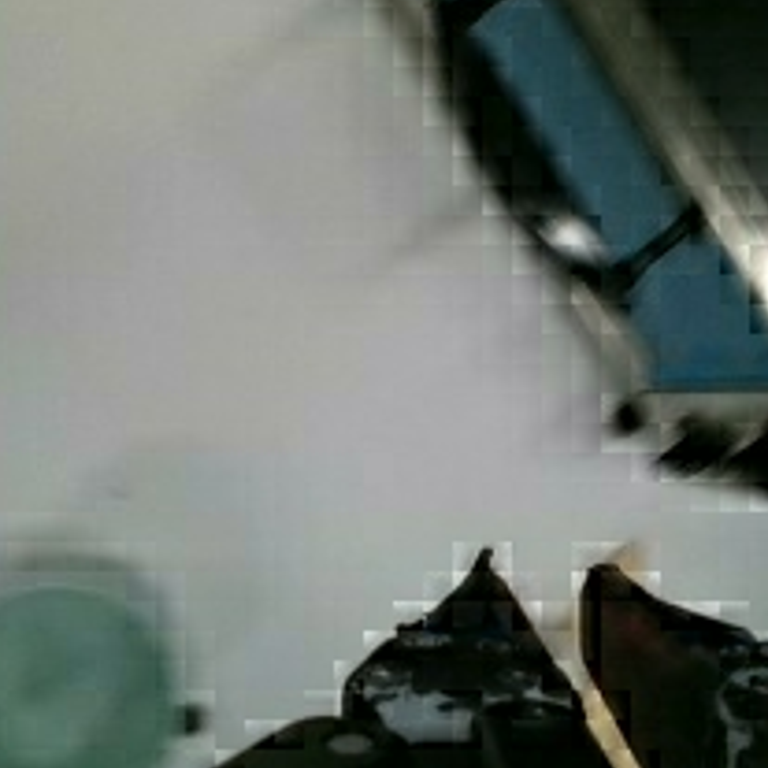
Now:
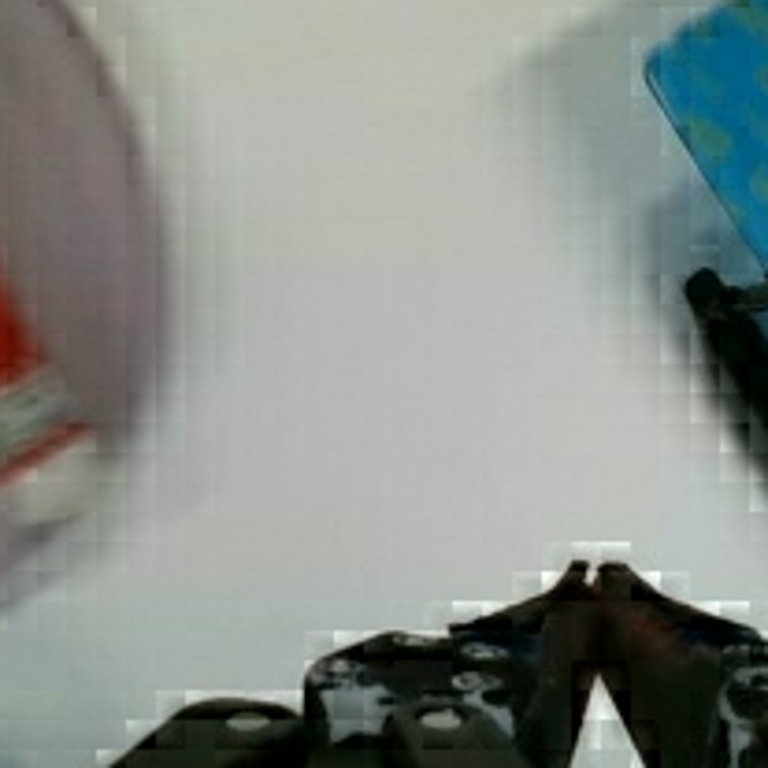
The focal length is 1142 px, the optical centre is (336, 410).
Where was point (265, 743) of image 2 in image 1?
on the gripper
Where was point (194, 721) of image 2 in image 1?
on the gripper
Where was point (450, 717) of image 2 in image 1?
on the gripper
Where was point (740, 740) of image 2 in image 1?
on the gripper
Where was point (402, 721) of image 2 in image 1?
on the gripper
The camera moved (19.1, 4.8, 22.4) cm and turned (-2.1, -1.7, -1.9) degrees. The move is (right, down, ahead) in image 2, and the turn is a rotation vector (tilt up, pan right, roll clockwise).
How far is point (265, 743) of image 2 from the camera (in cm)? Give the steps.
In image 1: it moves with the camera, so can't triangulate
Depth by eye ≈ 10.6 cm
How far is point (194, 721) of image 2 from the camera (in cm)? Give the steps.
In image 1: it moves with the camera, so can't triangulate
Depth by eye ≈ 11.1 cm
